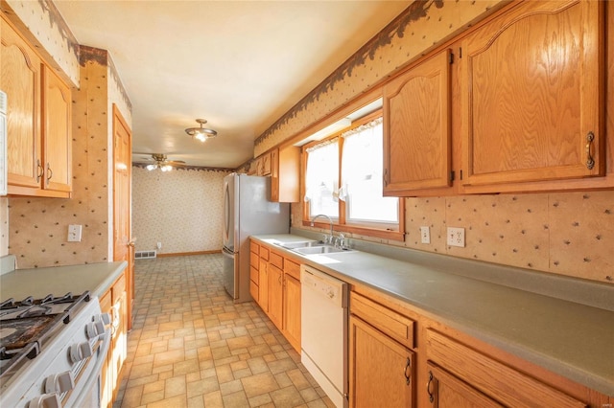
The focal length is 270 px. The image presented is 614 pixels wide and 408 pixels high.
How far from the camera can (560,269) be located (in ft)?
3.80

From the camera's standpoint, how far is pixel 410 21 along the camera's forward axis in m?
1.51

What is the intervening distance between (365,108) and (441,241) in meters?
1.18

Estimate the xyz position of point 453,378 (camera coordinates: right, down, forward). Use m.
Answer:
(0.52, 0.63, 0.98)

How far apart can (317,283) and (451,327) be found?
0.98 meters

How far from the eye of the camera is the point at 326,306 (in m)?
1.76

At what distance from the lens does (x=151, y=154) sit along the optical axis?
18.6 feet

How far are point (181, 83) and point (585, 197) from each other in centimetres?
282

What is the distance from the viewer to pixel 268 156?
13.0 feet

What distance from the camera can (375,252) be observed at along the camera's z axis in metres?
2.16

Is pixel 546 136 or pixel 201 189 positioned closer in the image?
pixel 546 136

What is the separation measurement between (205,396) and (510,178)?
216 centimetres

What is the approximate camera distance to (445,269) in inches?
62.9

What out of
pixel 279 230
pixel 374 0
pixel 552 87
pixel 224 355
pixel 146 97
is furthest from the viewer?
pixel 279 230

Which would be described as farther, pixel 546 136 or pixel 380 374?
pixel 380 374

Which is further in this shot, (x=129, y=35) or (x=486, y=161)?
(x=129, y=35)

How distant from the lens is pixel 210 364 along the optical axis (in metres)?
2.19

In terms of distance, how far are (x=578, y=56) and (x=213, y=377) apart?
8.60 ft

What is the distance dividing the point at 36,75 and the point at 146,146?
3828 millimetres

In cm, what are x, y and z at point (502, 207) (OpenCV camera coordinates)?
(98, 2, 137)

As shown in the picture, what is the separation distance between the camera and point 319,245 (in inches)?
112

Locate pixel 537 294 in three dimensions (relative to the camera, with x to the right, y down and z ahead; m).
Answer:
(1.00, 0.39, 1.19)

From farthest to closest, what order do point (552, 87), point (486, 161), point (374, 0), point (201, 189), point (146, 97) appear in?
point (201, 189)
point (146, 97)
point (374, 0)
point (486, 161)
point (552, 87)
